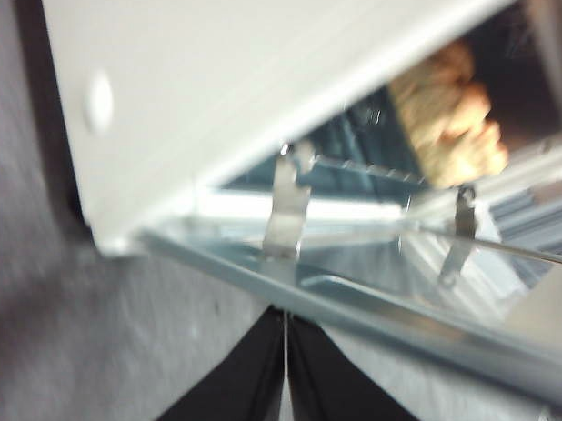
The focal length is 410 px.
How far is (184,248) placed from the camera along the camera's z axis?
0.448ft

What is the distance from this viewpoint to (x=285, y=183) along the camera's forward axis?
13.3 cm

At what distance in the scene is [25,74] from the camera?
0.652 feet

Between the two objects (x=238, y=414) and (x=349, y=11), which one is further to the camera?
(x=349, y=11)

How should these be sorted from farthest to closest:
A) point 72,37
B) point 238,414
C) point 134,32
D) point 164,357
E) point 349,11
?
point 164,357 → point 72,37 → point 134,32 → point 349,11 → point 238,414

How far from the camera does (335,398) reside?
7.1 centimetres

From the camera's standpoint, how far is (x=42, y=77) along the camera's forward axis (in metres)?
0.20

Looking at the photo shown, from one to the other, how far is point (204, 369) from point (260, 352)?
135 millimetres

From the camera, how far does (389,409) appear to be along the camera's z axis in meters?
0.07

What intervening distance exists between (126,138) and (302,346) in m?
0.09

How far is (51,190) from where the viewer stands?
185mm

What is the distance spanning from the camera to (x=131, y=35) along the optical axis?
13.9cm

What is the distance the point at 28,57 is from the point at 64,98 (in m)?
0.06

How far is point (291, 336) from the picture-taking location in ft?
0.31

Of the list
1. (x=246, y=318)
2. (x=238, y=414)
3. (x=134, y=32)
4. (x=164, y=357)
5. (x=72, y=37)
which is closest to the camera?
(x=238, y=414)

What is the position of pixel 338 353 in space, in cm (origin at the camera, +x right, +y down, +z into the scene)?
(1.2, 3.0, 8.7)

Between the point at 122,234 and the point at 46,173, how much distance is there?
2.58 inches

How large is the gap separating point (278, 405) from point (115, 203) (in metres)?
0.09

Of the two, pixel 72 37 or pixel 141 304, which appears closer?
pixel 72 37

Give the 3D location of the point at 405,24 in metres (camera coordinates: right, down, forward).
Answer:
(0.025, -0.037, 0.083)

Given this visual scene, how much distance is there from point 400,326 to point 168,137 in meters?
0.09

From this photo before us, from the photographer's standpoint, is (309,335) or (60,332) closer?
(309,335)

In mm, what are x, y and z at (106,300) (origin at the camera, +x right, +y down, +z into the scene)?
(-77, 40, 184)
